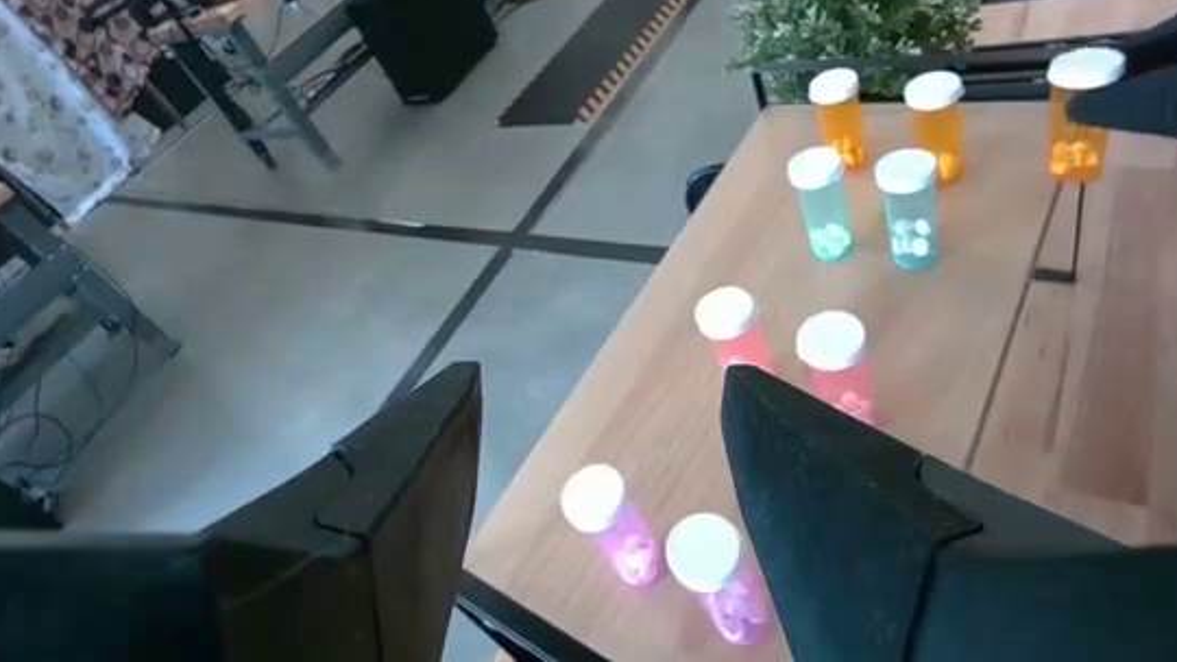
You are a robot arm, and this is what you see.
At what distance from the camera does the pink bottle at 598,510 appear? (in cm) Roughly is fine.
~27 cm
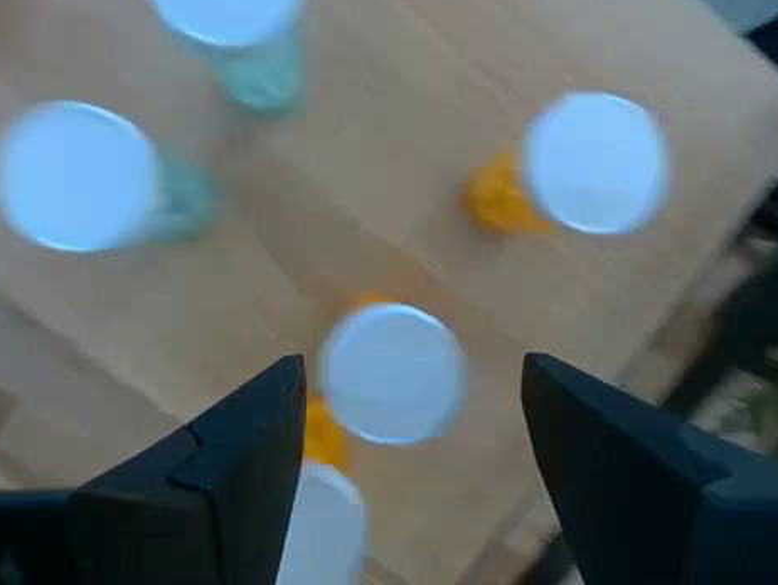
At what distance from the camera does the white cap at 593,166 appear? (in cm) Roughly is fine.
~10 cm
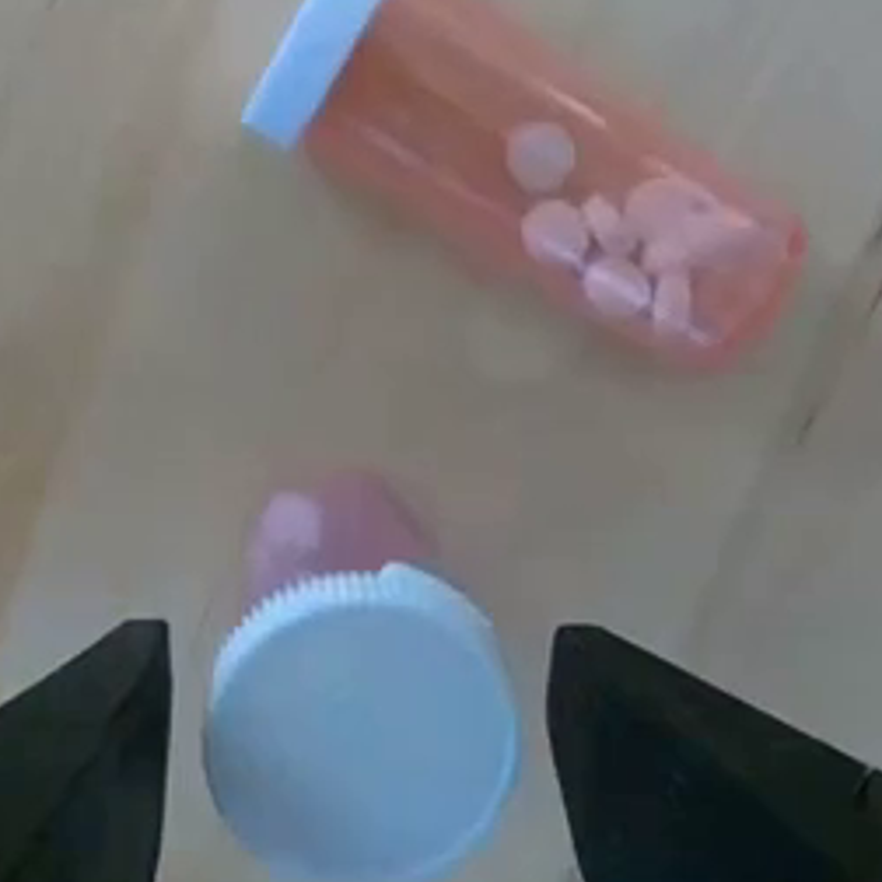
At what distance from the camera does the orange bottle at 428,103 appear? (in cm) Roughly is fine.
~15 cm
